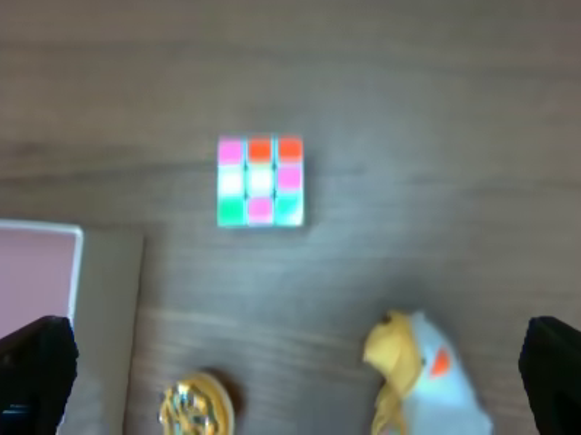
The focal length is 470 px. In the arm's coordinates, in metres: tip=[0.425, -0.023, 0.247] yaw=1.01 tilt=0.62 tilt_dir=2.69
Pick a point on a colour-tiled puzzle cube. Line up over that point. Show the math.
Colour-tiled puzzle cube: pixel (261, 165)
Where the gripper would land: (320, 286)
Error right in the image ≈ -0.036 m
Error up in the image ≈ 0.079 m
Image right, in the arm's axes = (cos(yaw), sin(yaw)) = (cos(1.01), sin(1.01)) = (0.532, 0.847)
Image up, in the arm's axes = (-sin(yaw), cos(yaw)) = (-0.847, 0.532)
Move = error right * image right + error up * image up = -0.036 * (0.532, 0.847) + 0.079 * (-0.847, 0.532) = (-0.086, 0.012) m
New position = tip + move = (0.425, -0.023) + (-0.086, 0.012) = (0.339, -0.011) m
Length of the move = sqrt((-0.086)^2 + 0.012^2) = 0.087 m
Lined up before moving (within 0.02 m)? 0.087 >= 0.02, so no
